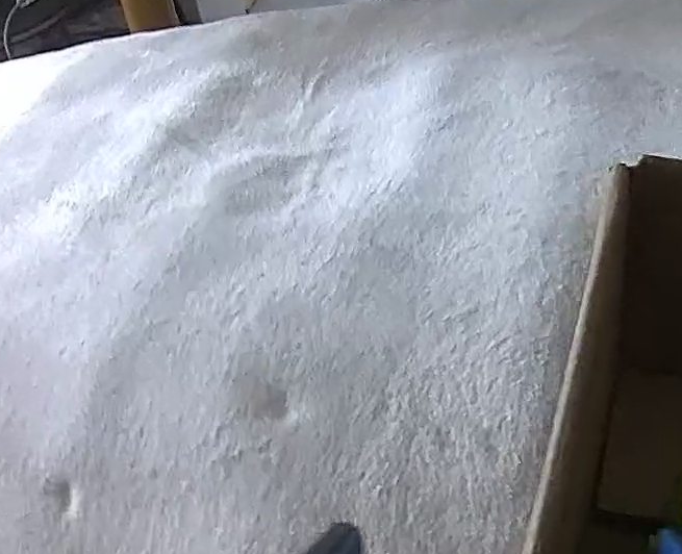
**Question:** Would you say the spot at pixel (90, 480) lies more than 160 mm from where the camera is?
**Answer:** yes

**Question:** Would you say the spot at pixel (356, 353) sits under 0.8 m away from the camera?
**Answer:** yes

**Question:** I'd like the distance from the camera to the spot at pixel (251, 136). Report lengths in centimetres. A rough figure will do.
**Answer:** 57 cm

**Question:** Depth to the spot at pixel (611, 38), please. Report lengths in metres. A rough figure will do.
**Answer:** 0.59 m

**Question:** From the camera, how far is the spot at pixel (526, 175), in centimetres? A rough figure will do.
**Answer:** 44 cm

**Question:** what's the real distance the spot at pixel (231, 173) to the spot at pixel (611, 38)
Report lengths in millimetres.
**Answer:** 323 mm

